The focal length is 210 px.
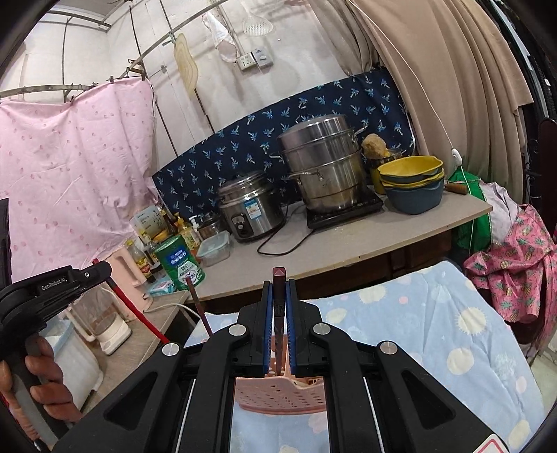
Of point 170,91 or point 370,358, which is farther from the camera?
point 170,91

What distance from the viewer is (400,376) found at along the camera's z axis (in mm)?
46

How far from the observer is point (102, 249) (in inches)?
28.50

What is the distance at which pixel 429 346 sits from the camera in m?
0.260

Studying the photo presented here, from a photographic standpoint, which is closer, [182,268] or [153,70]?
[182,268]

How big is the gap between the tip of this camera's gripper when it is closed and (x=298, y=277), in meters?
0.469

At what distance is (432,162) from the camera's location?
1.890ft

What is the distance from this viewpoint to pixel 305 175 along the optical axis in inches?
27.64

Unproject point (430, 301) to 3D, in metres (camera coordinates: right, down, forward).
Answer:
(0.300, 0.133, 0.340)

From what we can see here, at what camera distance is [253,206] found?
851 mm

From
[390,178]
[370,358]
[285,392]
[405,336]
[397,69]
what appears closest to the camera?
[370,358]

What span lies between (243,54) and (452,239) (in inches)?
52.83

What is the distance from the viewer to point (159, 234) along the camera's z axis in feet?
3.578

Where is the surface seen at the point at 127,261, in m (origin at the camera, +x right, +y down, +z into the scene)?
(-0.520, 0.092, 0.598)

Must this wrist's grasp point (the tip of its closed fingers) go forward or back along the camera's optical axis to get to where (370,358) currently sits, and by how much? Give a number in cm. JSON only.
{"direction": "back", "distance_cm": 6.7}

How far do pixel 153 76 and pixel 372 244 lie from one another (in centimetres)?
155.1

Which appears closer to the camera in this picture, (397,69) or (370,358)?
(370,358)

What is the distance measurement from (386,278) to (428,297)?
38.4 centimetres

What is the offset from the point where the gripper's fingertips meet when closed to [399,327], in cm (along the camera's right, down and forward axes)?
(21.9, 13.4, 19.8)

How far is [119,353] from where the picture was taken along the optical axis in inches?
17.51

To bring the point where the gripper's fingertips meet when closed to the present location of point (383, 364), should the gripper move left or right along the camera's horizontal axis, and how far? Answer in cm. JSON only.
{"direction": "right", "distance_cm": 3.1}

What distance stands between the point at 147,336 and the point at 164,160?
1.098m

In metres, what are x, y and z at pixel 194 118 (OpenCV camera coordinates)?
(-0.504, -0.681, 1.075)

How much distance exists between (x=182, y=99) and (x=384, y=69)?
3.738 feet

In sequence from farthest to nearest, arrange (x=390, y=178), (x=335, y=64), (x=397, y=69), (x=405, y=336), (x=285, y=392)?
1. (x=335, y=64)
2. (x=397, y=69)
3. (x=390, y=178)
4. (x=405, y=336)
5. (x=285, y=392)

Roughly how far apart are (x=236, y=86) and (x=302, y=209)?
78.4 centimetres

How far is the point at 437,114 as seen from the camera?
0.677 m
